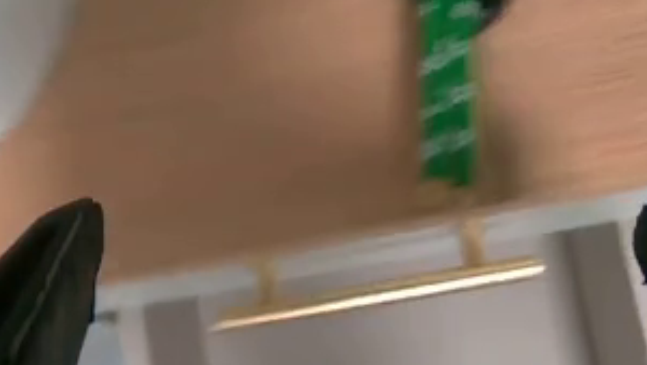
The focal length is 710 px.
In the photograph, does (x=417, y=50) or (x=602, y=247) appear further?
(x=602, y=247)

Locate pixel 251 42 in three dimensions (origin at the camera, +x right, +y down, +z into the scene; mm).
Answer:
(-22, -42, 218)

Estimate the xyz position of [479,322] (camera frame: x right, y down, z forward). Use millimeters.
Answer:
(131, 118, 584)

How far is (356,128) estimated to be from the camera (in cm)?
20.8

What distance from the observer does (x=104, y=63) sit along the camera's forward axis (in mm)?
222

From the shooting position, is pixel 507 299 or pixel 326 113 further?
pixel 507 299

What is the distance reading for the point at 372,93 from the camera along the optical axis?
0.688 ft

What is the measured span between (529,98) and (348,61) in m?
0.053

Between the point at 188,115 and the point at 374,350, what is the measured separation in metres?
0.422

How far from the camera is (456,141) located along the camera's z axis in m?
0.202

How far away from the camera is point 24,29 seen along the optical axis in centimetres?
22.9

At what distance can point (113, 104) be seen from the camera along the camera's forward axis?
21.9 centimetres

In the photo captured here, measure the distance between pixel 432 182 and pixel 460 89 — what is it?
0.028 m

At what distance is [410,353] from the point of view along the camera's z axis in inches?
23.20

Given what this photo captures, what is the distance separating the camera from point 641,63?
7.74 inches

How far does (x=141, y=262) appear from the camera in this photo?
0.681 ft

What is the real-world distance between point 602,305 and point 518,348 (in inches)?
3.07

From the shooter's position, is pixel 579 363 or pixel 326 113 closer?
pixel 326 113

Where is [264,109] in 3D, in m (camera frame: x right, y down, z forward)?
(-0.018, -0.021, 0.212)

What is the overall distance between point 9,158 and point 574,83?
170 mm

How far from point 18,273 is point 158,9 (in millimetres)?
137
